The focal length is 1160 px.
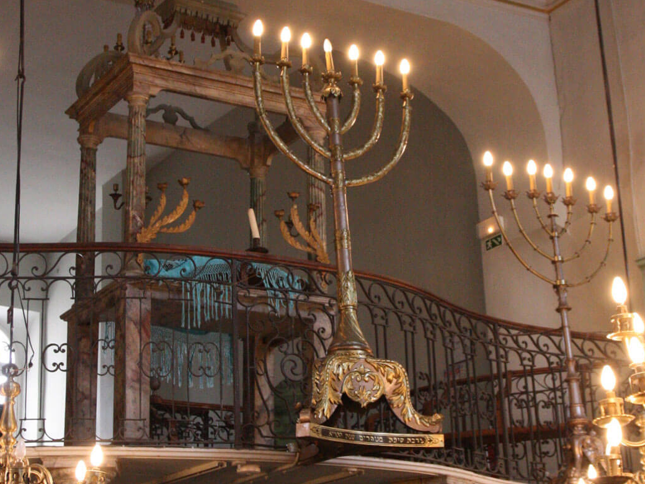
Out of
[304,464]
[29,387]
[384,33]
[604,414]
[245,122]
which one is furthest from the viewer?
[29,387]

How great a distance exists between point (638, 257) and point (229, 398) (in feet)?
16.7

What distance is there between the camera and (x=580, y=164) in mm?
11982

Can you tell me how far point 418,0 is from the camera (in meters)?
12.1

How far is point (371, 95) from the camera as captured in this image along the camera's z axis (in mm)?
14664

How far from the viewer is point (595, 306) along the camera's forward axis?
37.3ft

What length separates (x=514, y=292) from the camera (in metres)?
12.2

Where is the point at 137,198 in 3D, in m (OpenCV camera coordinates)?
(-1.41, -0.33, 8.88)

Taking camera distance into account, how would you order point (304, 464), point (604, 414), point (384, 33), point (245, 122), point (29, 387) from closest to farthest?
point (604, 414), point (304, 464), point (384, 33), point (245, 122), point (29, 387)

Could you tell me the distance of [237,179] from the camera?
52.4ft

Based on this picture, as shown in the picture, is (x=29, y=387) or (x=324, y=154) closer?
(x=324, y=154)

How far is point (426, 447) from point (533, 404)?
10.3 feet

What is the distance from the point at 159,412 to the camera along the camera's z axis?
9.16m

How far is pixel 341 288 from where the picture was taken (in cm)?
645

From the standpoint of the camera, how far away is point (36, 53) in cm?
1408

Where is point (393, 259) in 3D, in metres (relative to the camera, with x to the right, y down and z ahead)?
(0.86, 0.22, 14.12)

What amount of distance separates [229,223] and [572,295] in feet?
18.8

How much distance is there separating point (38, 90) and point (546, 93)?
6.50 metres

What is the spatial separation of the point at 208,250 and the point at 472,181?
19.1ft

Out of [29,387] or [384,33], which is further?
[29,387]

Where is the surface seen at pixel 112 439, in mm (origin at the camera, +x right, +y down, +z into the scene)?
(-1357, 1276, 7470)

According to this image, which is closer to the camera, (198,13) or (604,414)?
(604,414)

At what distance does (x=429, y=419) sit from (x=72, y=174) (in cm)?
1154
